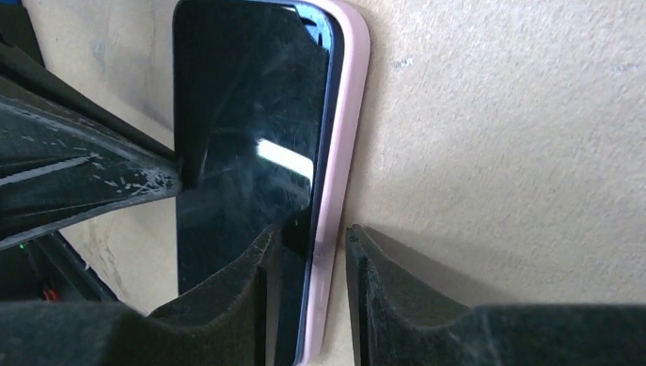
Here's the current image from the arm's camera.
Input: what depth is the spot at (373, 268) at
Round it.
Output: About 10 centimeters.
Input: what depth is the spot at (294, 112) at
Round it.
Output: About 14 centimeters.
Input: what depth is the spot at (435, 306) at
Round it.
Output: About 8 centimeters.
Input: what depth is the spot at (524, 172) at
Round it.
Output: About 11 centimeters.
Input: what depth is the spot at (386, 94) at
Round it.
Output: About 13 centimeters.
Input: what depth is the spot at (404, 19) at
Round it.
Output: About 12 centimeters.
